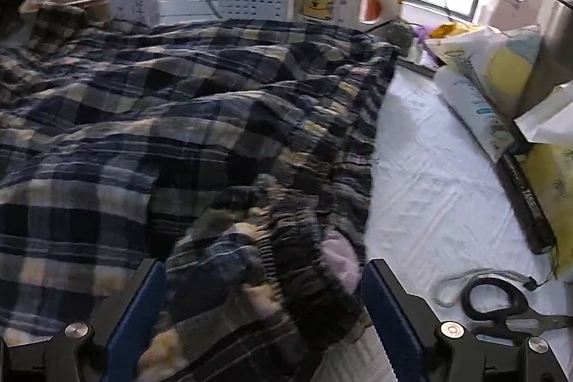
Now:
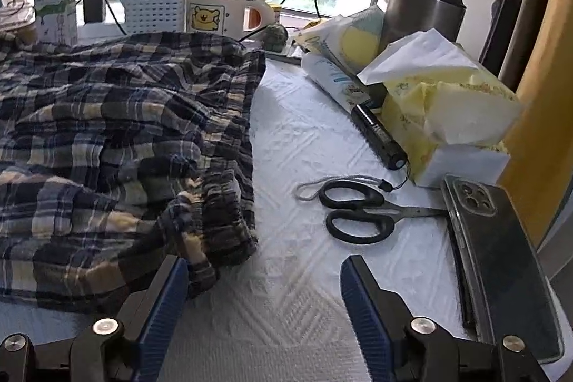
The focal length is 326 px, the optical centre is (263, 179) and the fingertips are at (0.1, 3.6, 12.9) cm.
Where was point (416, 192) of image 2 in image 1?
[556, 290]
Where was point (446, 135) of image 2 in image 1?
out of view
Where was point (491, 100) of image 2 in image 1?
out of view
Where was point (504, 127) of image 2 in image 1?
out of view
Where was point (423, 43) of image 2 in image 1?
out of view
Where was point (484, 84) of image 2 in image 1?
out of view
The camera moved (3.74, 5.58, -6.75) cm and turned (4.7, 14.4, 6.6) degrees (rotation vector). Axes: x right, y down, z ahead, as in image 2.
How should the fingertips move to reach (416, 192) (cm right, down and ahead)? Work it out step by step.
Match in image 1: (556, 290)
Lens distortion: too large to triangulate
Depth by eye ≈ 25.1 cm
Right of the camera ≈ 12.8 cm
Down from the camera ≈ 1.1 cm
Offset = (right, down, depth) − fingertips = (12.8, 1.1, 25.1) − (0.1, 3.6, 12.9) = (12.7, -2.5, 12.2) cm
Between the fingers? no
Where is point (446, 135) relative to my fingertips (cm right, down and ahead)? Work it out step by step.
Match in image 1: out of view, so can't triangulate
Depth by eye ≈ 21.2 cm
Right of the camera ≈ 13.5 cm
Down from the camera ≈ -3.3 cm
Offset = (right, down, depth) − fingertips = (13.5, -3.3, 21.2) − (0.1, 3.6, 12.9) = (13.4, -6.9, 8.3) cm
Between the fingers? no
